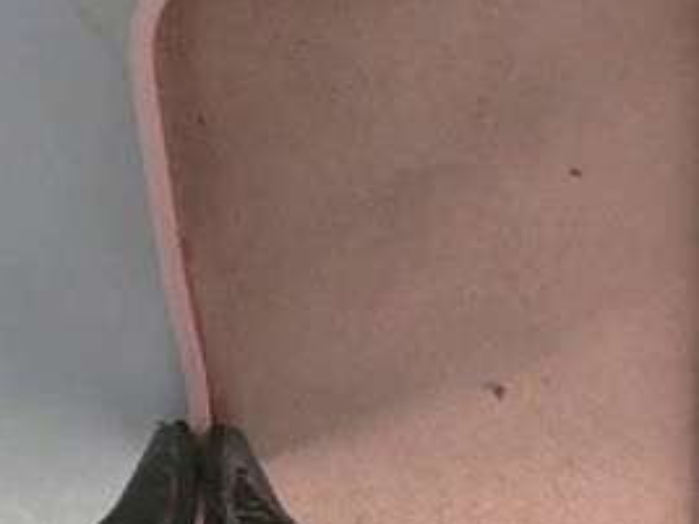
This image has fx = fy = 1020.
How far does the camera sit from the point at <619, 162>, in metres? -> 0.150
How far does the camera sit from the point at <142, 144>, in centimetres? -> 13.0
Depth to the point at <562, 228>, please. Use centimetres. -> 15.1
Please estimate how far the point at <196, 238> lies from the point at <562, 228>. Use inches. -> 2.0
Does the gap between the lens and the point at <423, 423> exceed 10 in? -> no
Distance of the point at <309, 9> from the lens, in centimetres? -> 13.4
